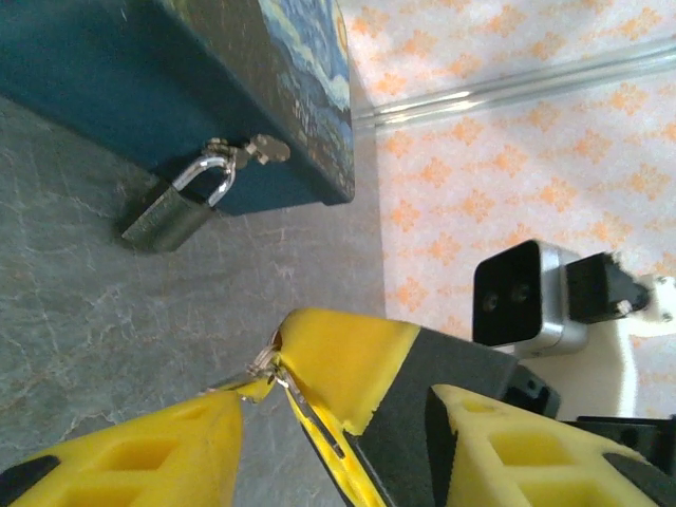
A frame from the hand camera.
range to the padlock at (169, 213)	0.17 m.
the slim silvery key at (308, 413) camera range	0.11 m.
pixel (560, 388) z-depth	0.15 m.
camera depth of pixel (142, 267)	0.18 m.
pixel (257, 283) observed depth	0.27 m.
